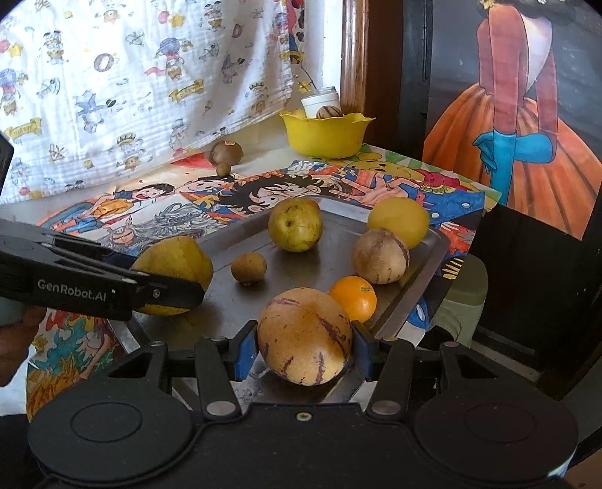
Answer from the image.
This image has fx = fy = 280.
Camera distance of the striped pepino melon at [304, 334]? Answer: 4.5 inches
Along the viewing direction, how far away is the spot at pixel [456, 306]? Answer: 25.3 inches
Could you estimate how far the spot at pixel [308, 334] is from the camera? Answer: 4.5 inches
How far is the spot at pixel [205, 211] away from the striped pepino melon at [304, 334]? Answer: 11.0 inches
